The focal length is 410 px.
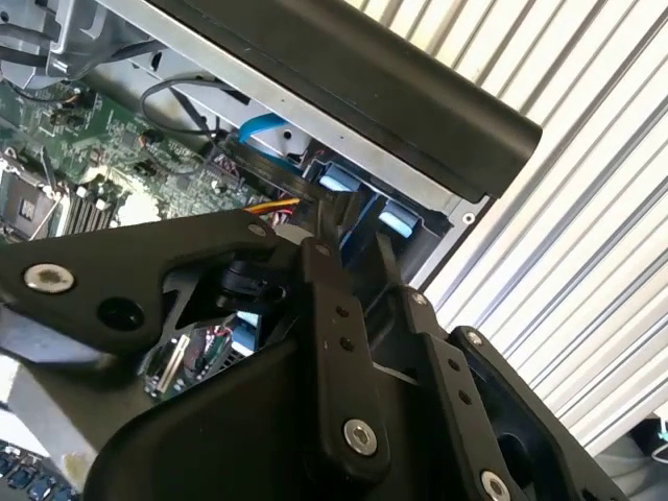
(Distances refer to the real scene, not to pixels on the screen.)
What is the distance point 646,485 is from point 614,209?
0.536 meters

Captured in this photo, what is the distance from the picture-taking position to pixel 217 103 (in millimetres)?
246

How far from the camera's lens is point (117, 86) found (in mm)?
350

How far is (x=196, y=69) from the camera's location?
240mm

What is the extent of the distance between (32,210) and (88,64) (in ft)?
0.847

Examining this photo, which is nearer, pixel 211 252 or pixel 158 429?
pixel 158 429

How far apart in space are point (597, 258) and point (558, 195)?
0.066 metres

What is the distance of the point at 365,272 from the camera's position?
146mm

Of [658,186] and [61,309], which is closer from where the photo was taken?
[61,309]

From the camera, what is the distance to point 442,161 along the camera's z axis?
164mm

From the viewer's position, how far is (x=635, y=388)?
37.8 centimetres

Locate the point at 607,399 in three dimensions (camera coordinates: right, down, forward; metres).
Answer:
(0.261, 0.142, 0.388)

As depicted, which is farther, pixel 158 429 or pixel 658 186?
pixel 658 186

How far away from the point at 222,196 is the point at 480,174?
0.246 metres

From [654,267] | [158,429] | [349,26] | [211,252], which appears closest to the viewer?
[158,429]

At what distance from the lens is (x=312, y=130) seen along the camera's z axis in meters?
0.170

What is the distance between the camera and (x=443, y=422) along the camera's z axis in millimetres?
75

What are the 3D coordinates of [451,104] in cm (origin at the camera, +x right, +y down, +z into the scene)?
(4.6, -5.6, 15.9)

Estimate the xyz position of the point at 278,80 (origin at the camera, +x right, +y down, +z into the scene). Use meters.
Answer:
(-0.022, -0.068, 0.166)

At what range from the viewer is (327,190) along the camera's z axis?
7.41 inches

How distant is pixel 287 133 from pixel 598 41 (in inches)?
9.14

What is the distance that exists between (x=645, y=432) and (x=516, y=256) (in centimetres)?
40.0

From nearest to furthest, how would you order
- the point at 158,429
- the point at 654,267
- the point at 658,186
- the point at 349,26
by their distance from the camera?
the point at 158,429 → the point at 349,26 → the point at 658,186 → the point at 654,267
